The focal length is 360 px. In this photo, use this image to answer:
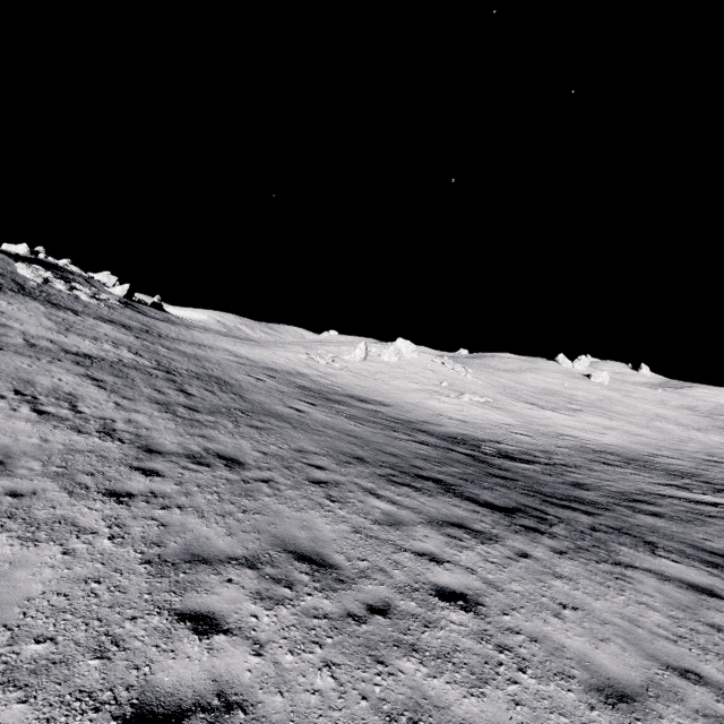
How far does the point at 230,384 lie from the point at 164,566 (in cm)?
1472

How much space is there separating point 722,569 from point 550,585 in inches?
264

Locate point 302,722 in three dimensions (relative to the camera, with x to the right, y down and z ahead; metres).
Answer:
(-0.56, 3.37, 3.39)

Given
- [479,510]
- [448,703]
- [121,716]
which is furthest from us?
[479,510]

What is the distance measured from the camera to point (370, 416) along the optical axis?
2123cm

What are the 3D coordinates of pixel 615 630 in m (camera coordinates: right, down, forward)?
(4.11, 4.35, 5.86)

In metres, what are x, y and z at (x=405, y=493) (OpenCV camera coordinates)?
(1.16, 3.51, 9.63)

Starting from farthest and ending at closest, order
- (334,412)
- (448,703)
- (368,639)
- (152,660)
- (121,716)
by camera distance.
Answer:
(334,412) > (368,639) > (448,703) > (152,660) > (121,716)

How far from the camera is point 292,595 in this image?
4949 mm

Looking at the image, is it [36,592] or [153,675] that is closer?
[153,675]

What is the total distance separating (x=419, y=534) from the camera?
296 inches

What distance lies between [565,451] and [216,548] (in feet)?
78.4

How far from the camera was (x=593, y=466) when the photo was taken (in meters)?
20.4

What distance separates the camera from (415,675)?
4.16m

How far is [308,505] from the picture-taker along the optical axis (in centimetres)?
764

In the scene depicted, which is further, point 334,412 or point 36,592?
point 334,412

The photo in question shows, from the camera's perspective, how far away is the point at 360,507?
8125 millimetres

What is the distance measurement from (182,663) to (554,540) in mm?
8579

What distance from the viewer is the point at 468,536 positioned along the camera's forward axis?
7.94 meters

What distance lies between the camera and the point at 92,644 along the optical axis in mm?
3645

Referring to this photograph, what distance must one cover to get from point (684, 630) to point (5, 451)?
41.7ft

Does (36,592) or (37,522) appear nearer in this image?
(36,592)

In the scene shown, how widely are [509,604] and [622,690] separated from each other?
1583mm
